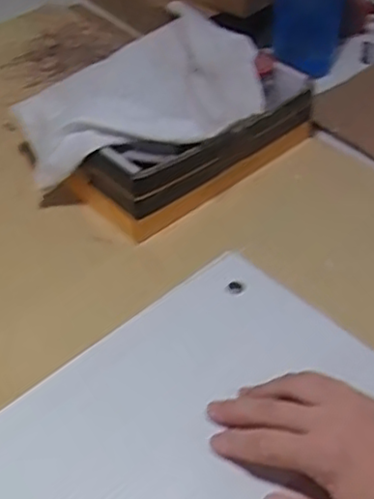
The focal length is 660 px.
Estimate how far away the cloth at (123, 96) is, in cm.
81.7
